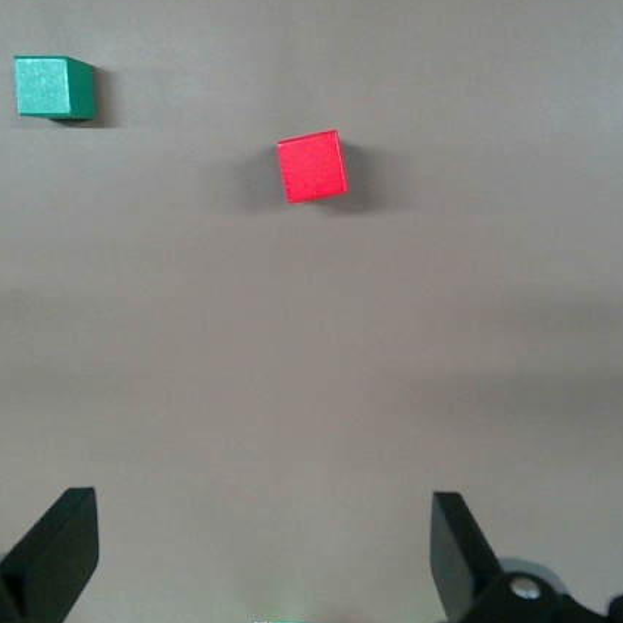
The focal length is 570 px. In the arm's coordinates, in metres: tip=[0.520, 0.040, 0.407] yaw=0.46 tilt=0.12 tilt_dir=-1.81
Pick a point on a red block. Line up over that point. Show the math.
Red block: at (312, 157)
Going straight down, the gripper lands at: (324, 273)
Offset right in the image ≈ -0.006 m
Offset up in the image ≈ 0.108 m
Image right, in the arm's axes = (cos(yaw), sin(yaw)) = (cos(0.46), sin(0.46)) = (0.896, 0.444)
Image up, in the arm's axes = (-sin(yaw), cos(yaw)) = (-0.444, 0.896)
Move = offset right * image right + offset up * image up = -0.006 * (0.896, 0.444) + 0.108 * (-0.444, 0.896) = (-0.053, 0.094) m
New position = tip + move = (0.520, 0.040) + (-0.053, 0.094) = (0.467, 0.134) m
Distance to move = sqrt((-0.053)^2 + 0.094^2) = 0.108 m
Already lined up (within 0.02 m)? 0.108 >= 0.02, so no
